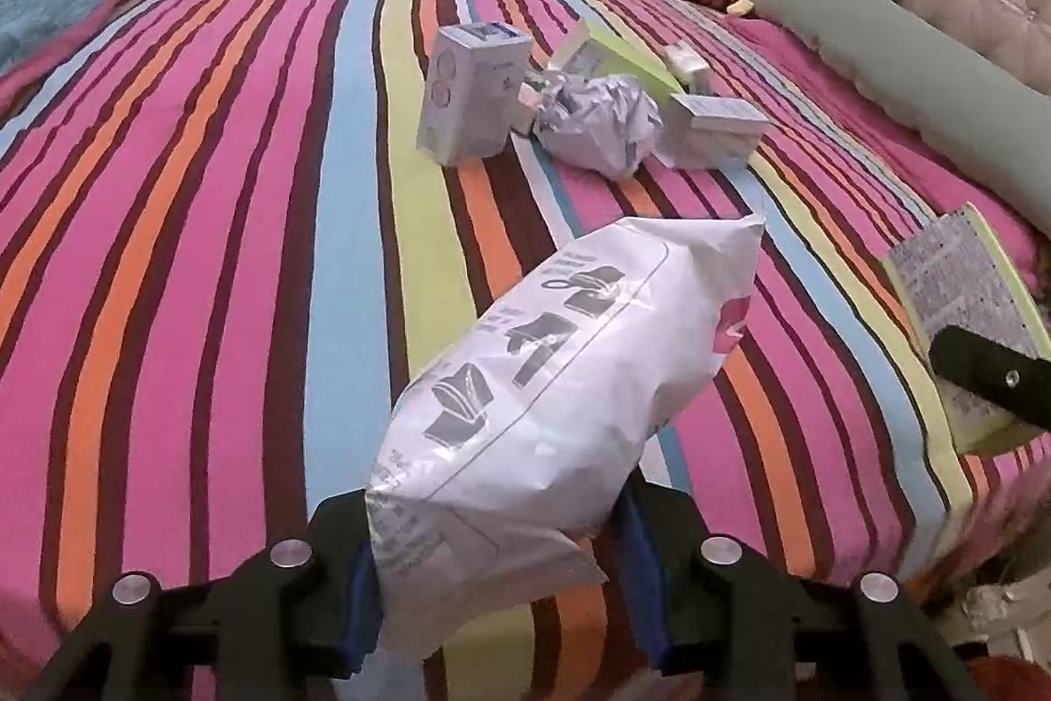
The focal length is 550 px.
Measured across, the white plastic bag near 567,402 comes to 3.8 centimetres.
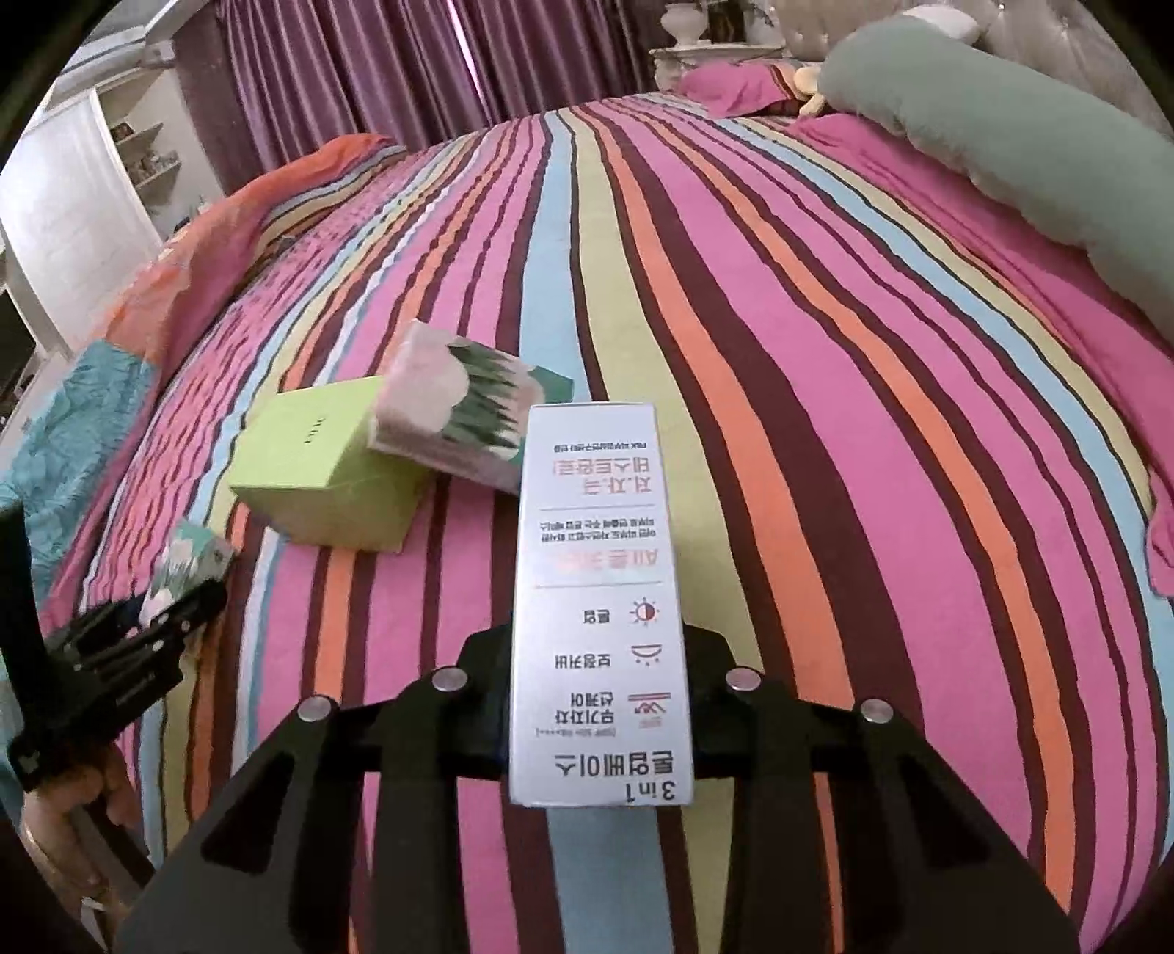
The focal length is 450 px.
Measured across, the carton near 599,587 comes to 3.1 centimetres.
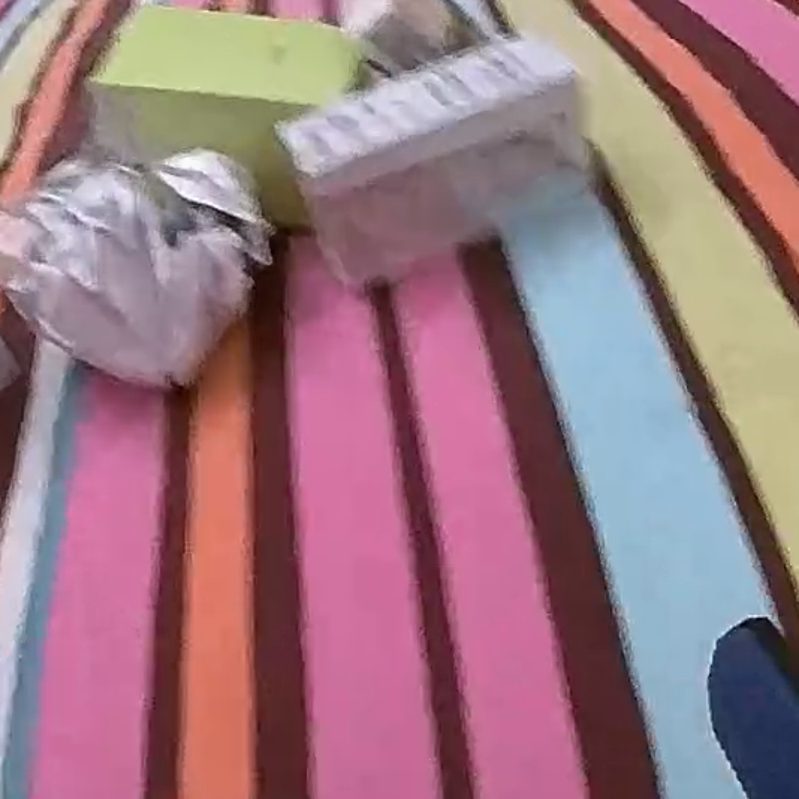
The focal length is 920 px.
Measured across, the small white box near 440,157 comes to 5.4 centimetres.
